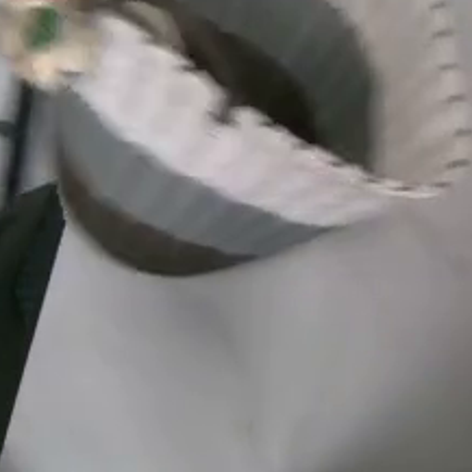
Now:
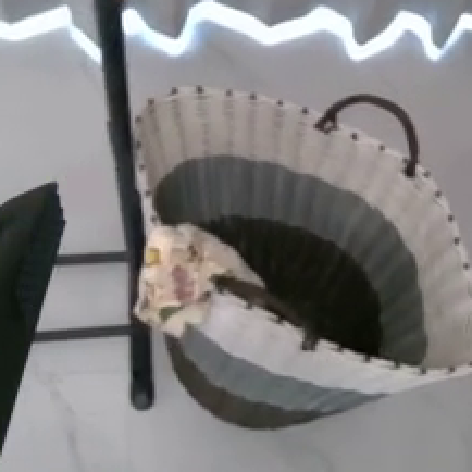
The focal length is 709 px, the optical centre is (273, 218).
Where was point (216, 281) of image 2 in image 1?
out of view
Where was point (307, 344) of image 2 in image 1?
[225, 113]
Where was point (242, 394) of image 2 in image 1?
[134, 211]
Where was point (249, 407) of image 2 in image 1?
[141, 234]
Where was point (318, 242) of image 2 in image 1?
[259, 57]
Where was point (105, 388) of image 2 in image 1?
out of view
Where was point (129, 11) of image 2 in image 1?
out of view
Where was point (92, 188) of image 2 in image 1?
out of view
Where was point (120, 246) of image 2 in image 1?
hidden
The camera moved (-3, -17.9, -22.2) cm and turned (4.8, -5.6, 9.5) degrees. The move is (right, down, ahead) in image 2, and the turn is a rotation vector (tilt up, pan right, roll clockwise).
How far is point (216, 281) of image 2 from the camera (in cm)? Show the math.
In image 1: out of view, so can't triangulate
Estimated depth ≈ 76.0 cm
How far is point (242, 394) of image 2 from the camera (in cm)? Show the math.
In image 1: (134, 211)
Lens distortion: small
Without the rotation = (134, 211) rotated by (-4.8, 5.6, -9.5) degrees = (210, 287)
Parallax in y = 287 − 394 = -107 px
Pixels from centre = 287 − 218 = 69 px
Depth = (focal length × move down − pixels from centre × move ahead) / parallax = (709 × (-17.9) − 69 × (-22.2)) / (-107) = (-12691.1 − (-1531.8)) / (-107) = -11159.3 / (-107) = 104.3 cm
